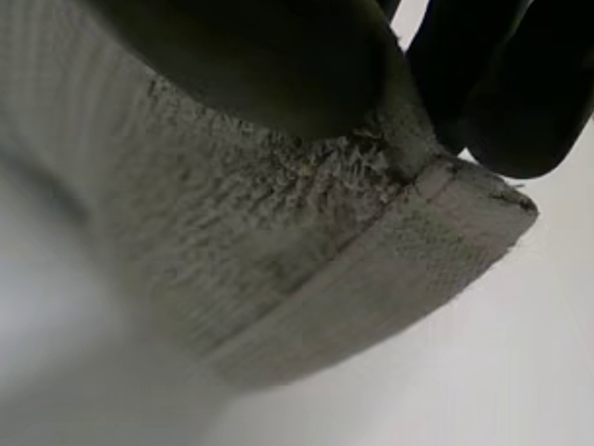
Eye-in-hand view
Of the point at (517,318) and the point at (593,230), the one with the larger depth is the point at (593,230).
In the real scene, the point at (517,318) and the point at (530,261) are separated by 5 cm, point to point.
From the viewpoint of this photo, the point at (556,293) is 53 cm away.
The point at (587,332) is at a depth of 53 cm.
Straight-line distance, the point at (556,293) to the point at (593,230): 10 cm.
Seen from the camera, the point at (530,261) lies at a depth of 52 cm.
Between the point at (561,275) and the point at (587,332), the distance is 4 cm.
